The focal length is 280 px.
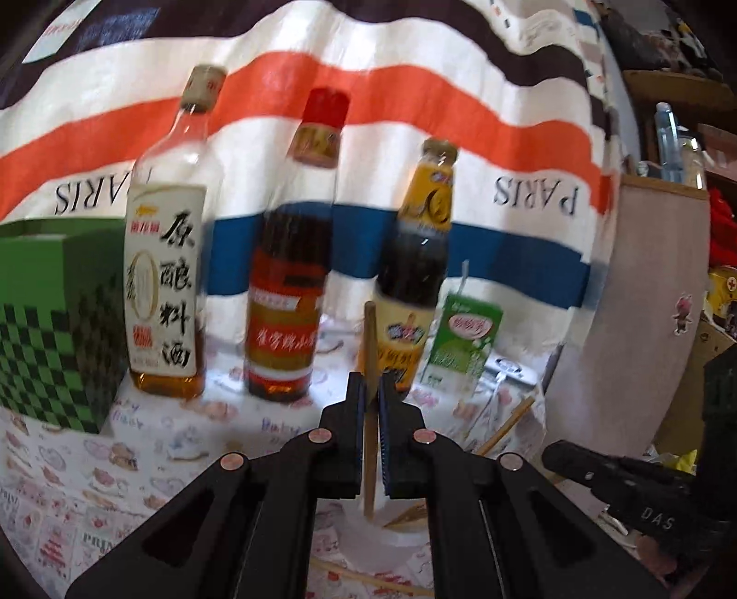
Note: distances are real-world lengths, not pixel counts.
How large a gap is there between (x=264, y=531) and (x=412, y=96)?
28.3 cm

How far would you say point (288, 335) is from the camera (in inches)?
8.03

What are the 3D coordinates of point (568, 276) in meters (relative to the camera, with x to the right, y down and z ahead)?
(0.209, -0.033, 0.238)

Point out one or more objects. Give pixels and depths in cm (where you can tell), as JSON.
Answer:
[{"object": "white cup", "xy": [392, 539], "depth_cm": 15.7}, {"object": "upright chopstick", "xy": [370, 369]}]

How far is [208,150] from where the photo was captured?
14.9 centimetres

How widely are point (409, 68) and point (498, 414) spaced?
0.398 m

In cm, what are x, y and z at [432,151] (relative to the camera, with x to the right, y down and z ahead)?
(5.6, -13.3, 21.1)

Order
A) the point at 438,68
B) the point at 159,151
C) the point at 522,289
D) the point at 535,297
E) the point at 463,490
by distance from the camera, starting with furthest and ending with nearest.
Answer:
the point at 522,289 → the point at 535,297 → the point at 438,68 → the point at 159,151 → the point at 463,490

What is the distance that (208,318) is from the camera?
216 mm

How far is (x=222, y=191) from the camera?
7.10 inches

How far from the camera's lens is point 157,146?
0.129m

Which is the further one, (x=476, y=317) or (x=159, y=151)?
(x=476, y=317)

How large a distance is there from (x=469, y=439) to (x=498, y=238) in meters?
0.256

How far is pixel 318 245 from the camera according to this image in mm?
203

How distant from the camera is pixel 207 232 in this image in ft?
0.561

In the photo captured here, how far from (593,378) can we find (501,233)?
0.241m

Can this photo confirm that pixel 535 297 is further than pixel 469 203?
No

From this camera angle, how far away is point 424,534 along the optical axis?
0.160m
